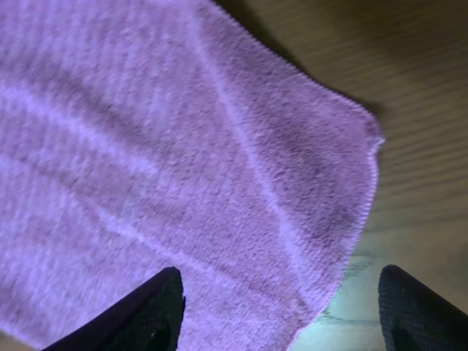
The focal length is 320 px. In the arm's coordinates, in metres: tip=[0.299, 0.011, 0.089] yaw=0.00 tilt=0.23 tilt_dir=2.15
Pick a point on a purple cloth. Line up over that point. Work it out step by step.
Purple cloth: pixel (166, 154)
Where the gripper would land: (299, 194)
Offset right in the picture ~ -0.084 m
Offset up in the picture ~ 0.022 m
Picture right, in the arm's axes = (cos(yaw), sin(yaw)) = (cos(0.00), sin(0.00)) = (1.000, 0.000)
Picture up, in the arm's axes = (-sin(yaw), cos(yaw)) = (0.000, 1.000)
Move = offset right * picture right + offset up * picture up = -0.084 * (1.000, 0.000) + 0.022 * (0.000, 1.000) = (-0.084, 0.022) m
Goal = tip + move = (0.299, 0.011) + (-0.084, 0.022) = (0.215, 0.033) m
Distance to move = sqrt((-0.084)**2 + 0.022**2) = 0.087 m
Lined up to begin with (within 0.02 m)? 0.087 >= 0.02, so no
